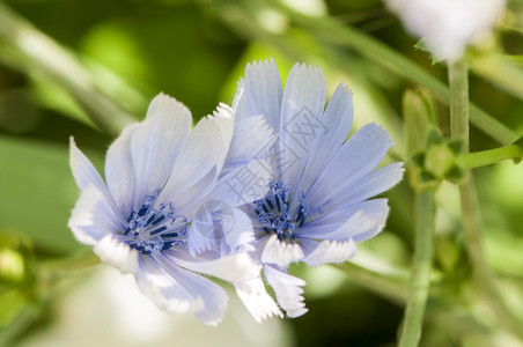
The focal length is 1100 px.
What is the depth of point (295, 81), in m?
0.164
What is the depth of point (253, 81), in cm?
16.3
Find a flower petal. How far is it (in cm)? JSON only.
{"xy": [300, 119], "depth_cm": 16.4}
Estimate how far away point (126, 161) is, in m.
0.156
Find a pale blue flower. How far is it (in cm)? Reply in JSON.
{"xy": [309, 181], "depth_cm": 16.6}
